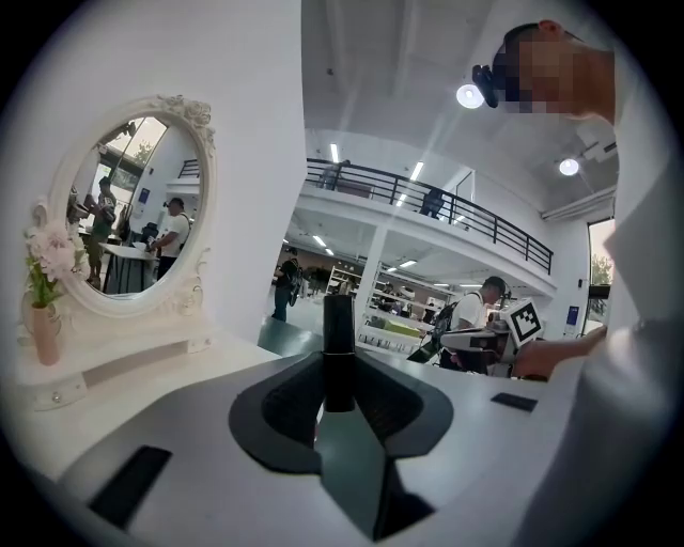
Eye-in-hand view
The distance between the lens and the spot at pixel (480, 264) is 2.95m.
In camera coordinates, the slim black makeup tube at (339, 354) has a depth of 0.10m.
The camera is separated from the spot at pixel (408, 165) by 4.11m.
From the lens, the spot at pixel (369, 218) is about 2.97m away.
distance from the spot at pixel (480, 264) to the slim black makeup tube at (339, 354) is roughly 4.22m
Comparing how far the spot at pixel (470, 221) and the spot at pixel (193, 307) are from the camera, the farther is the spot at pixel (470, 221).
